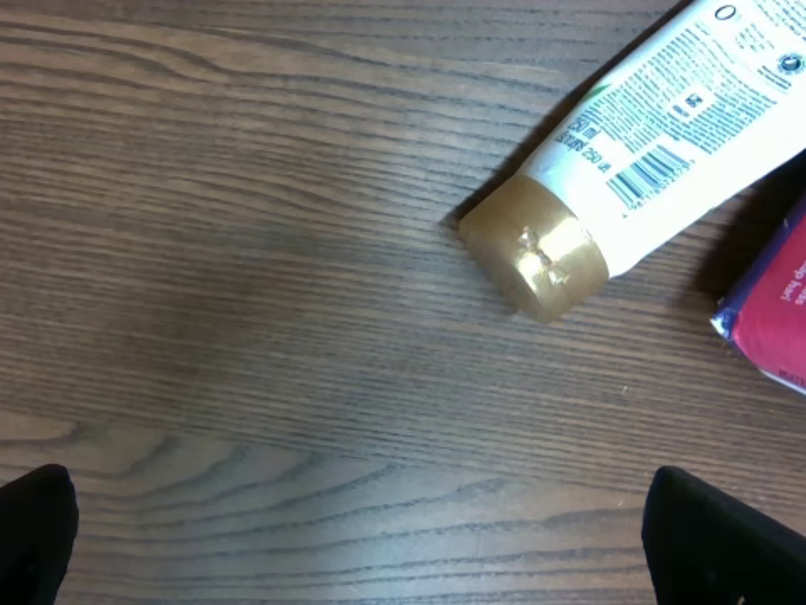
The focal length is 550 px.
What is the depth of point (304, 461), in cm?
23.3
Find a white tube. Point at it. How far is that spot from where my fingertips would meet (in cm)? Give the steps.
Where the fingertips would meet: pixel (345, 497), depth ≈ 9.5 cm
White tube: pixel (754, 73), depth ≈ 17.1 cm
Forward = object depth − fingertip depth = 17.1 − 9.5 = 7.6 cm
Right of the fingertips ≈ 12.9 cm
Down from the fingertips ≈ -10.7 cm
Total distance = √(forward² + right² + down²) = √(7.6² + 12.9² + (-10.7)²) = 18.4 cm
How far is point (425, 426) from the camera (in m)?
0.229
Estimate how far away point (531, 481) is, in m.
0.232
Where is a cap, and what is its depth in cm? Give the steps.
Position in the image: (529, 242)
Edges: (490, 197), (580, 299)
Apparent size = √((580 − 490)² + (299 − 197)²) = 136 px
True size ≈ 4.4 cm
Distance from the camera = focal length × true size / apparent size = 550 × 4.4 / 136 = 17.8 cm
